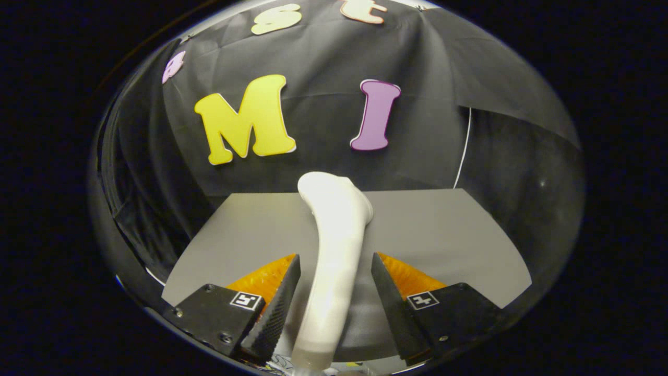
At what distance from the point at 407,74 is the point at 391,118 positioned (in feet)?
0.692

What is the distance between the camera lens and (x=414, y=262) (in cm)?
16.0

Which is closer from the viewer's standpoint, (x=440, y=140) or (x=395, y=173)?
(x=440, y=140)

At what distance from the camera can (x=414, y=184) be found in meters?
0.642

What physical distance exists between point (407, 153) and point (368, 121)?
0.200 metres

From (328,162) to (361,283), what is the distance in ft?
1.651

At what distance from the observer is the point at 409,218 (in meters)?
0.235

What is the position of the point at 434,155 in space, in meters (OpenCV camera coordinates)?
(0.363, -0.152, 0.551)

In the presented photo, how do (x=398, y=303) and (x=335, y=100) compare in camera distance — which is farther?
(x=335, y=100)

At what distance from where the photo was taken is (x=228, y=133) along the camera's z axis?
1.509ft

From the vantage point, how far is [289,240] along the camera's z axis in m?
0.203

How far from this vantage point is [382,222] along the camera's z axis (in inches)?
9.08

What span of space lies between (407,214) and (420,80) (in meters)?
0.536

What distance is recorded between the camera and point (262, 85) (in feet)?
1.263

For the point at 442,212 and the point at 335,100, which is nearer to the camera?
the point at 442,212

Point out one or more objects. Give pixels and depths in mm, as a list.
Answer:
- table (443, 230): 202 mm

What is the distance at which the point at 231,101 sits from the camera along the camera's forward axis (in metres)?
0.396

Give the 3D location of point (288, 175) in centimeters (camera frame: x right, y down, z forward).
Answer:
(-18.5, -6.3, 59.6)
